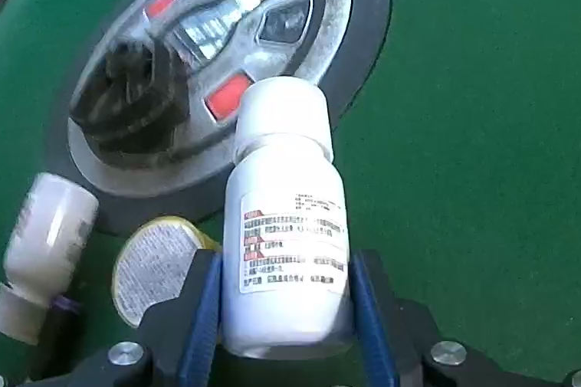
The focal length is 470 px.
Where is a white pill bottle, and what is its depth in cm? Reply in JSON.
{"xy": [287, 306], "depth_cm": 9.8}
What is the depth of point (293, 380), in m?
0.14
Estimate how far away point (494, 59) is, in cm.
17.4
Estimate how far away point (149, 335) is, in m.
0.08
